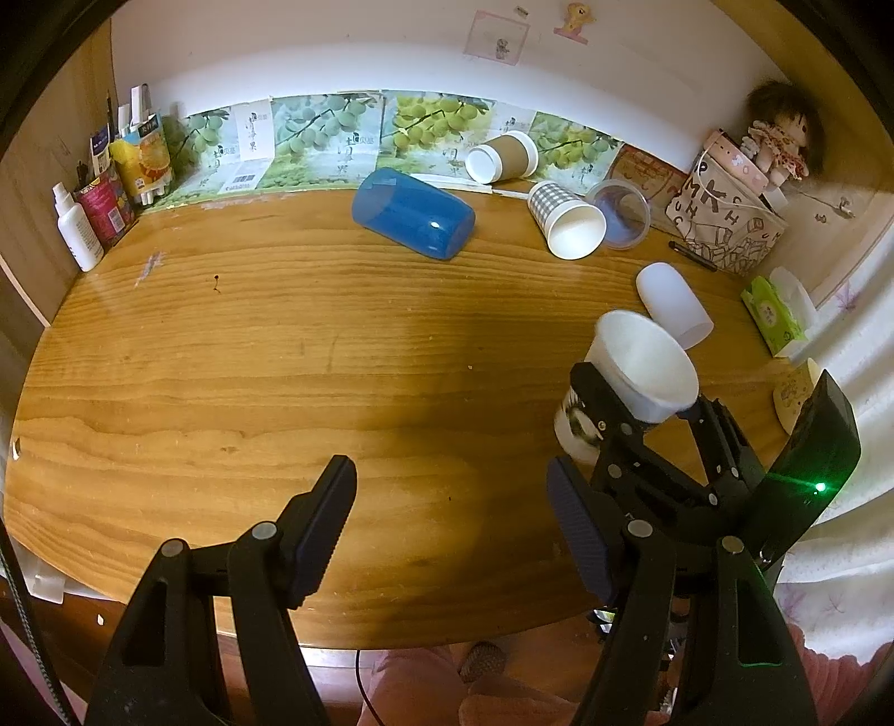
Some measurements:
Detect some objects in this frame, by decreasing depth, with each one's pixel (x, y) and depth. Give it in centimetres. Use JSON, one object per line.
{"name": "brown paper cup", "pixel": [513, 154], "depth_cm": 36.9}
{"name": "clear plastic cup", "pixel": [626, 210], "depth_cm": 36.6}
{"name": "checkered paper cup", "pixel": [572, 228], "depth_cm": 33.3}
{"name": "white plastic cup", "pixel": [669, 300], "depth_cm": 29.5}
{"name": "blue plastic cup", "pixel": [431, 221], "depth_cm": 27.6}

